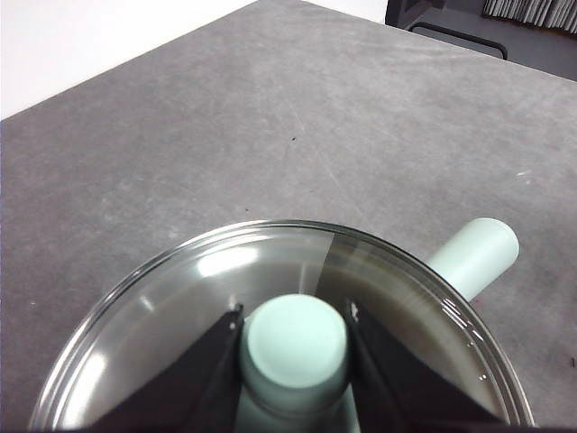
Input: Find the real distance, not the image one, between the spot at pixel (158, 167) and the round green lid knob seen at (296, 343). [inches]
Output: They're about 14.6in apart.
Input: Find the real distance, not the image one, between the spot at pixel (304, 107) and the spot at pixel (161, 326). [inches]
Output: They're about 16.1in apart.
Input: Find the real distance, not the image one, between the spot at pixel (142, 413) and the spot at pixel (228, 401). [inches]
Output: They're about 1.2in apart.
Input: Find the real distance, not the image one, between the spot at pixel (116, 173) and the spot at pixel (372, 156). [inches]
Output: They're about 10.8in apart.
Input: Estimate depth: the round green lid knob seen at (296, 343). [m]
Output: Around 0.098m.
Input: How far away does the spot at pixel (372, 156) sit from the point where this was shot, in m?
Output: 0.462m or so.
